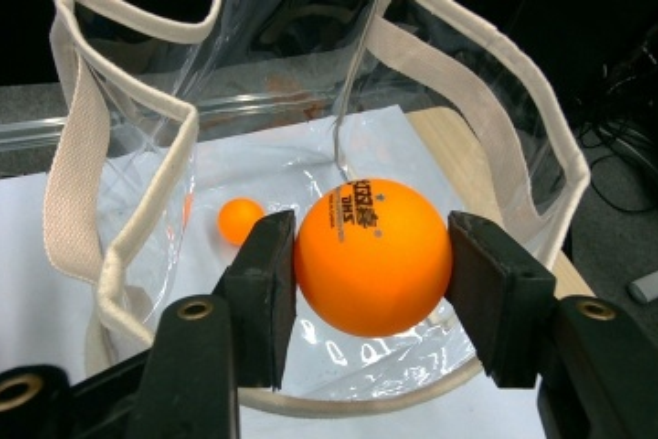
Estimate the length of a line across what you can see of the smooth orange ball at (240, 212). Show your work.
True span ~ 3.8 cm
Edge pixels: (223, 235), (252, 199)
Apparent span = sqrt((252 - 223)**2 + (235 - 199)**2) = 46 px
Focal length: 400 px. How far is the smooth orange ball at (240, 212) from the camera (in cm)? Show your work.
Depth = focal length * true span / apparent span = 400 * 3.8 / 46 = 33.0 cm
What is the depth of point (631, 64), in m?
1.493
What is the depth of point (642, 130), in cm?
163.7
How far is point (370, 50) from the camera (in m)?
0.285
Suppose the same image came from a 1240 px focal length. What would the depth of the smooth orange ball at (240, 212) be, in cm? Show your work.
Depth = focal length * true span / apparent span = 1240 * 3.8 / 46 = 102.4 cm
